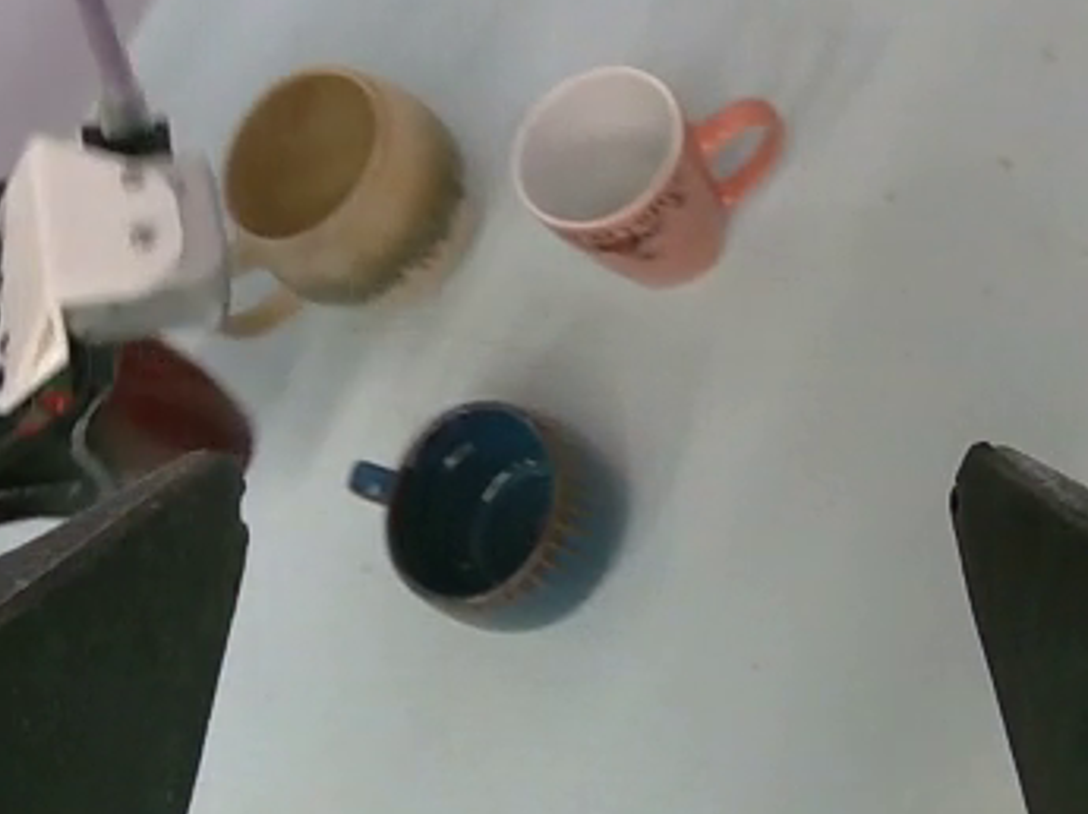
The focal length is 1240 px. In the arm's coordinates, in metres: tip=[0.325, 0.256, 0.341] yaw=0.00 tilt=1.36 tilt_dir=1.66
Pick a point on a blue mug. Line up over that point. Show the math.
Blue mug: at (499, 503)
Spot straight below the gripper: (999, 767)
Error right in the picture ≈ -0.187 m
Error up in the picture ≈ 0.115 m
Picture right, in the arm's axes = (cos(yaw), sin(yaw)) = (cos(0.00), sin(0.00)) = (1.000, 0.000)
Picture up, in the arm's axes = (-sin(yaw), cos(yaw)) = (0.000, 1.000)
Move = error right × picture right + error up × picture up = -0.187 × (1.000, 0.000) + 0.115 × (0.000, 1.000) = (-0.187, 0.115) m
New position = tip + move = (0.325, 0.256) + (-0.187, 0.115) = (0.138, 0.371) m
Length of the move = √((-0.187)² + 0.115²) = 0.220 m
Lined up to begin with (within 0.02 m)? 0.220 ≥ 0.02, so no
